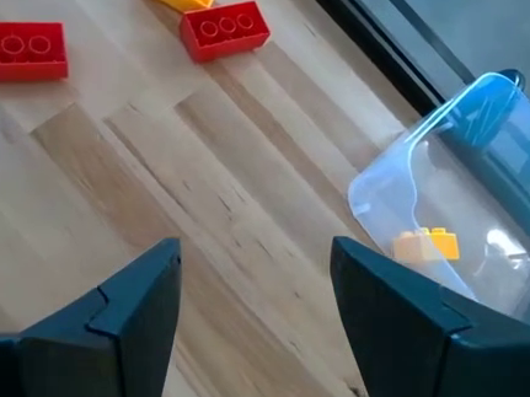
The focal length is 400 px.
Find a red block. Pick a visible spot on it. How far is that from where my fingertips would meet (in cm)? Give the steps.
Where the fingertips would meet: pixel (261, 254), depth: about 10.9 cm
Red block: pixel (9, 51), depth: about 25.4 cm
Forward = object depth - fingertip depth = 25.4 - 10.9 = 14.5 cm
Right of the fingertips: about -14.8 cm
Down from the fingertips: about -10.5 cm
Straight-line distance = sqrt(forward^2 + right^2 + down^2) = sqrt(14.5^2 + (-14.8)^2 + (-10.5)^2) = 23.2 cm
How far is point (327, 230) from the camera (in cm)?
31.6
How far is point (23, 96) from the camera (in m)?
0.272
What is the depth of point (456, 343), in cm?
5.7
